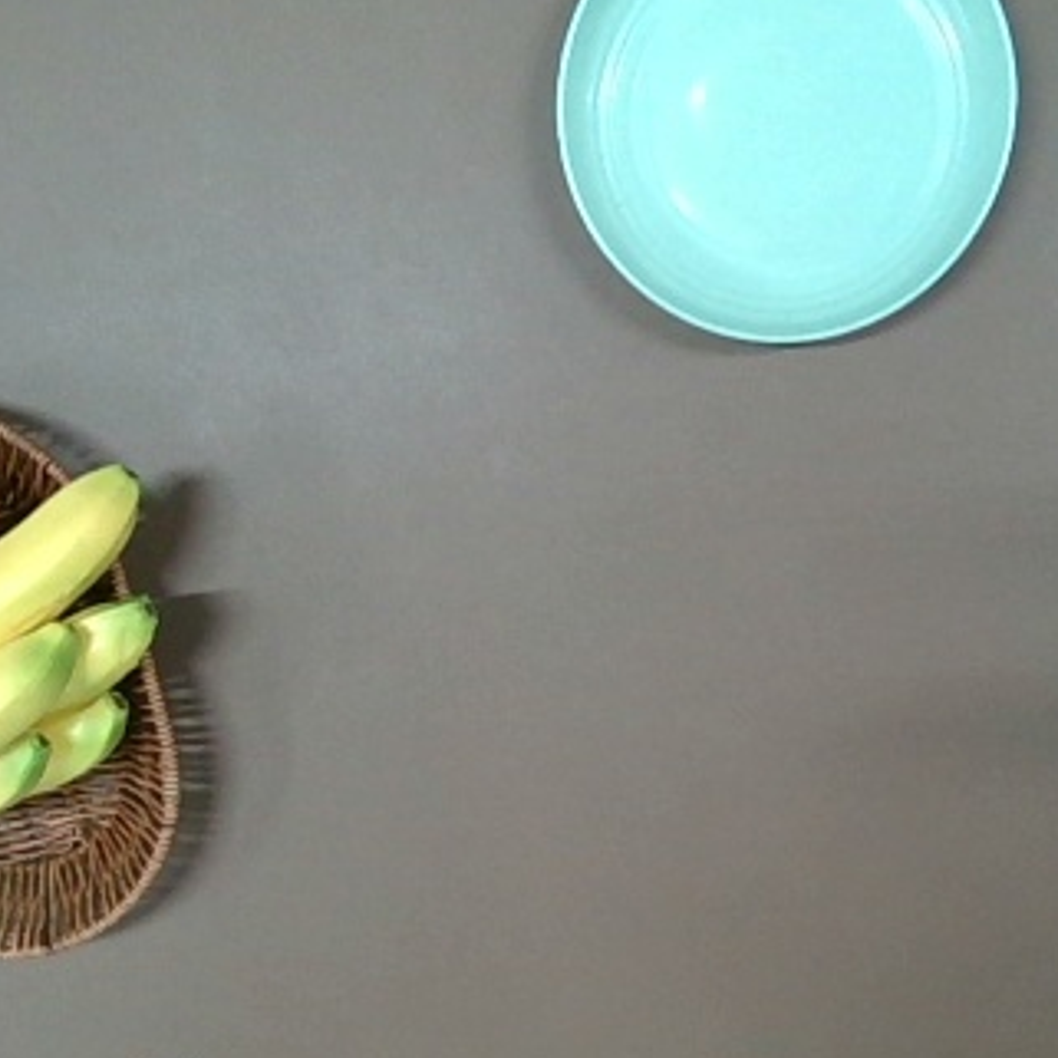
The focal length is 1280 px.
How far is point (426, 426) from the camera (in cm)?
61.1
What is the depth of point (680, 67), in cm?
56.9
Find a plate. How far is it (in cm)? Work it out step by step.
Position in the image: (789, 70)
Opposite edges: (558, 103), (1016, 103)
Apparent size = 1016 − 558 = 458 px
Real size ≈ 19.9 cm
Depth = focal length × real size / apparent size = 1280 × 19.9 / 458 = 55.6 cm
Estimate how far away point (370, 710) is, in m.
0.64
